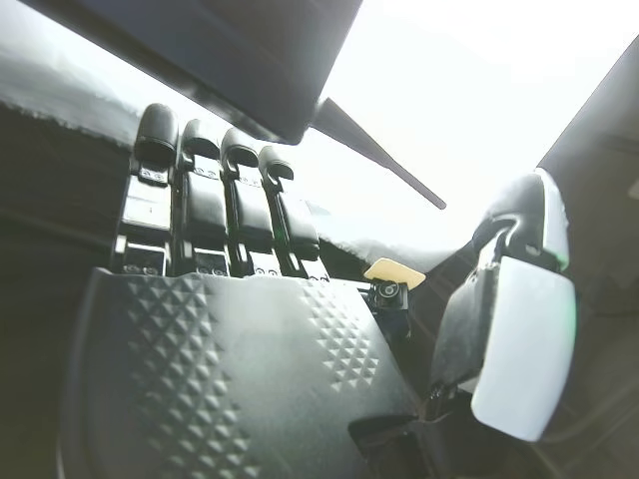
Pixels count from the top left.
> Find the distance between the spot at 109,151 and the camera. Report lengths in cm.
58.9 centimeters
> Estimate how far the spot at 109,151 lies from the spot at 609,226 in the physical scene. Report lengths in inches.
89.9 inches
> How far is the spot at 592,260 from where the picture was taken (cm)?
184.0 centimeters
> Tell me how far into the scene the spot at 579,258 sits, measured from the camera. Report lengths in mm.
1892 millimeters
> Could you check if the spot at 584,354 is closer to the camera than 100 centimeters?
no
